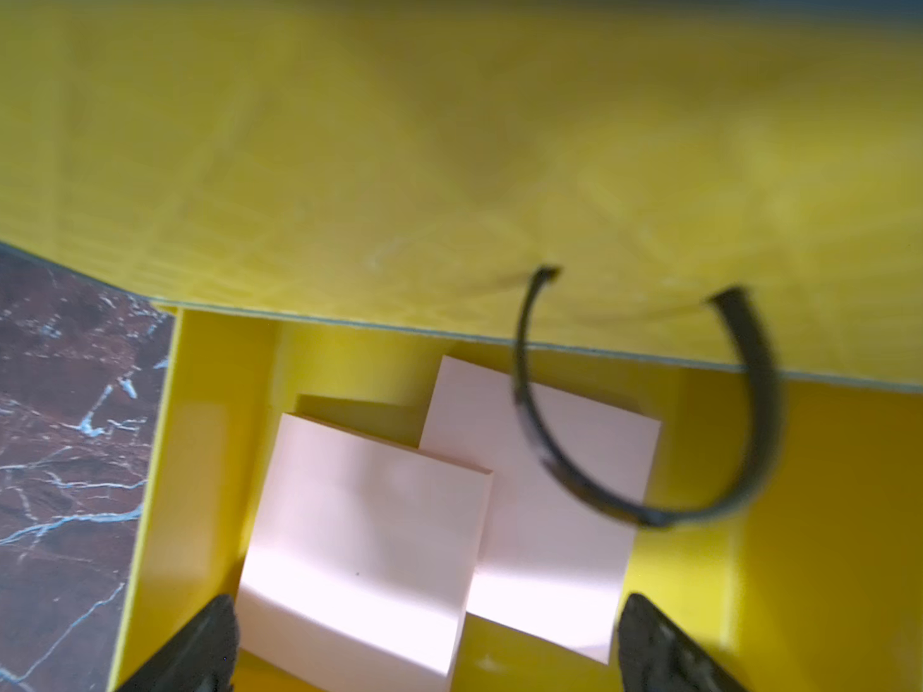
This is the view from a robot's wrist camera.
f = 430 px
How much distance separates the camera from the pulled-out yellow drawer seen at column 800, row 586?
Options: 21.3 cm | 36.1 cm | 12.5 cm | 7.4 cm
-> 12.5 cm
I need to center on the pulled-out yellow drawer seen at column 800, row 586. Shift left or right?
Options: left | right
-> right
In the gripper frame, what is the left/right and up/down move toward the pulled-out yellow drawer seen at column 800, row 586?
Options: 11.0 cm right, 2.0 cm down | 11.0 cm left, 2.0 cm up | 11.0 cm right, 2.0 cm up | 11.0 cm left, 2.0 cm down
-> 11.0 cm right, 2.0 cm down
